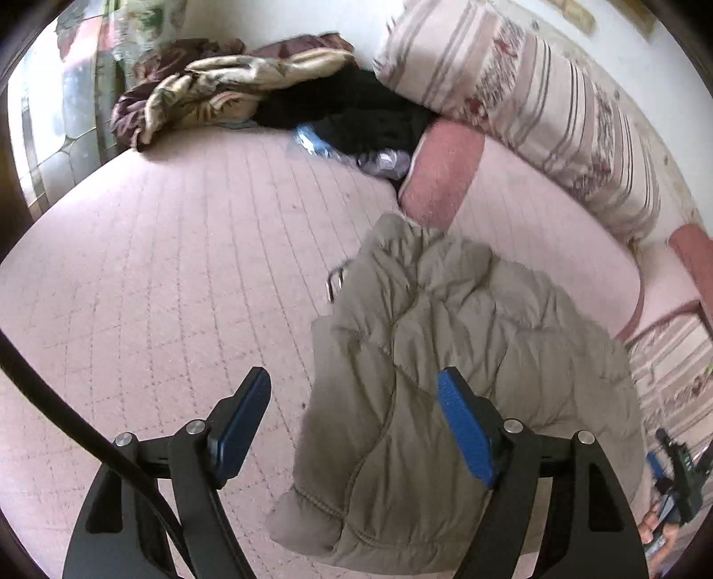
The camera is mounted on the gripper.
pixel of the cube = No cube in view.
foreground pick, pixel (317, 459) vs pixel (457, 240) = Pixel (317, 459).
distance from pixel (138, 216) to the pink bolster at (441, 178) = 50.5 cm.
far object pixel (268, 183) vs the olive-grey padded jacket at (445, 327) = Pixel (268, 183).
camera range to pixel (175, 389) = 18.8 cm.
